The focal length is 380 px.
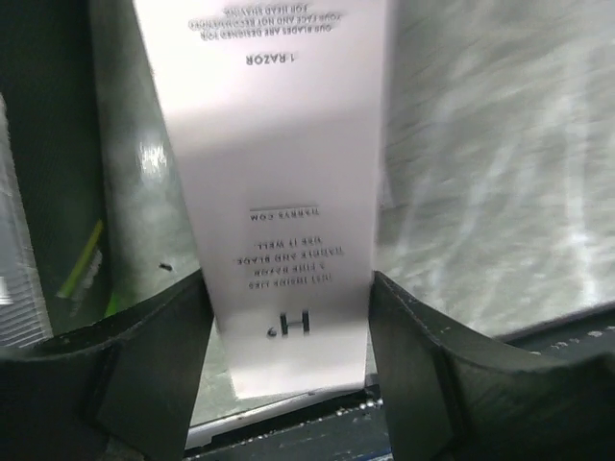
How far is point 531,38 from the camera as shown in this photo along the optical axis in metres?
0.126

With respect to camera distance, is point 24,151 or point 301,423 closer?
point 24,151

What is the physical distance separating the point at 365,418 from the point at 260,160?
207 millimetres

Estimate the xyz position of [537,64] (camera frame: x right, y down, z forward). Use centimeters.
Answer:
(8.2, -5.9, 13.1)

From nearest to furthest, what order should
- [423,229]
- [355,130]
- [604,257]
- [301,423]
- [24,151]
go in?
[24,151], [355,130], [423,229], [604,257], [301,423]

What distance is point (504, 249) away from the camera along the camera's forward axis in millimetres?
178

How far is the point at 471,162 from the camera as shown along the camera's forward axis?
0.150 meters

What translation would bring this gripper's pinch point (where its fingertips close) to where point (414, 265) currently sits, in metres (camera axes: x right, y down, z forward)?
(0.057, -0.002, 0.027)

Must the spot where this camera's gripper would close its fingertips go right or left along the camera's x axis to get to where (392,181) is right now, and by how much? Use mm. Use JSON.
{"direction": "right", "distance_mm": 40}

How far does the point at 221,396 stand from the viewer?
0.701ft

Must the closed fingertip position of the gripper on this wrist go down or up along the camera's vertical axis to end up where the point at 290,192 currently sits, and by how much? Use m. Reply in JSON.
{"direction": "up", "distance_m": 0.029}

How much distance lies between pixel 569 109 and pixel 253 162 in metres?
0.126

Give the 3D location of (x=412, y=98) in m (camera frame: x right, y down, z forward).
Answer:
(0.038, -0.048, 0.132)

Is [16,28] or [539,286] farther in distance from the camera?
[539,286]

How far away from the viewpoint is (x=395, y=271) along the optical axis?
17.7 cm

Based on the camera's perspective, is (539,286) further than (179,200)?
Yes

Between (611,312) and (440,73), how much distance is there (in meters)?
0.188

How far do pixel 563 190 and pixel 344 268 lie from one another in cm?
11.2

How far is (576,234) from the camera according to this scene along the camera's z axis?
0.179 m

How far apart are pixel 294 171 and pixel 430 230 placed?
0.286ft

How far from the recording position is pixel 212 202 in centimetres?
10.6

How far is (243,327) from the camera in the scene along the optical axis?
135 millimetres

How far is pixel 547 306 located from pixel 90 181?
227mm

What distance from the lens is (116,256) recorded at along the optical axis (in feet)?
0.497

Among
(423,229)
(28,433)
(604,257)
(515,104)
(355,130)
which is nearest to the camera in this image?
(28,433)

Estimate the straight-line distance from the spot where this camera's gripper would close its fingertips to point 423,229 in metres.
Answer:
0.063

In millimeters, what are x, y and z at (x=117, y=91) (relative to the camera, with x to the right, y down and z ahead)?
(-60, -45, 119)
